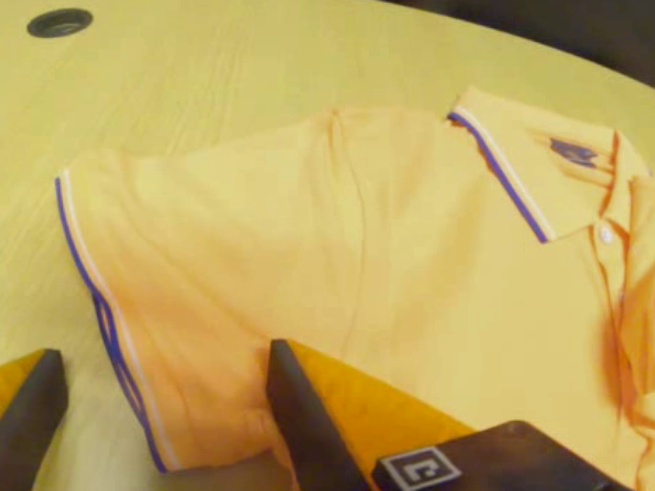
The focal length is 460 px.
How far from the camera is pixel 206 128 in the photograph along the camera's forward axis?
217mm

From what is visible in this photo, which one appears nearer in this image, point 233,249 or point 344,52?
point 233,249

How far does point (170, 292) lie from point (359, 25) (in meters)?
0.298

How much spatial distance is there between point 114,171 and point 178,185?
32 millimetres

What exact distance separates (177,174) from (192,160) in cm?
1.3

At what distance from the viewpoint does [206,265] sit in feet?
0.558

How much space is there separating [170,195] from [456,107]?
0.191 metres

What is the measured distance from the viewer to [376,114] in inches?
10.06

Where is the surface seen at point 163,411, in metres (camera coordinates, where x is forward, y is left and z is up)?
(0.131, 0.048, -0.063)

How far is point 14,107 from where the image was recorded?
0.643 feet

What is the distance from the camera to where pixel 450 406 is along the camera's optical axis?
6.29 inches

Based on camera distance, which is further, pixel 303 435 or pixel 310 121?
pixel 310 121

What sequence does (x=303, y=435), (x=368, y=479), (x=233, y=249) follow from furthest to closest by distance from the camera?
1. (x=233, y=249)
2. (x=303, y=435)
3. (x=368, y=479)

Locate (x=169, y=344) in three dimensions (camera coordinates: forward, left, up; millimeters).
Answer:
(146, 52, -40)

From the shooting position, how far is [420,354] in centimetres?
17.0

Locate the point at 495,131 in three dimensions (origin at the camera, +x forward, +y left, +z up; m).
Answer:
(0.254, -0.107, 0.070)

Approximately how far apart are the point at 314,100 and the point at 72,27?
201mm

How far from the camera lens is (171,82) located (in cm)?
23.7

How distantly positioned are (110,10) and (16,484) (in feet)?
1.213

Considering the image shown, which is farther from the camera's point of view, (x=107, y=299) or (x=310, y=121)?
(x=310, y=121)

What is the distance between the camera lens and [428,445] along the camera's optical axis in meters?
0.098

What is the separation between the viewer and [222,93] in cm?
23.9

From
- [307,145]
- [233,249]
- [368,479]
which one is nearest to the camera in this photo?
[368,479]
